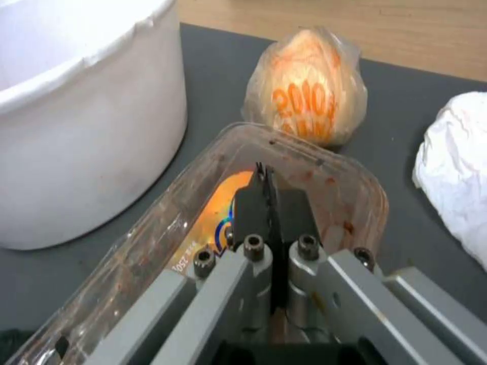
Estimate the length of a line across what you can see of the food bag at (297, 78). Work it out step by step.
True size ≈ 8.3 cm
Opposite edges: (256, 65), (366, 101)
Apparent size = √((366 − 256)² + (101 − 65)²) = 116 px
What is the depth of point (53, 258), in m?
0.173
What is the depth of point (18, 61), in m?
0.255
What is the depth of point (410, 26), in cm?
30.5
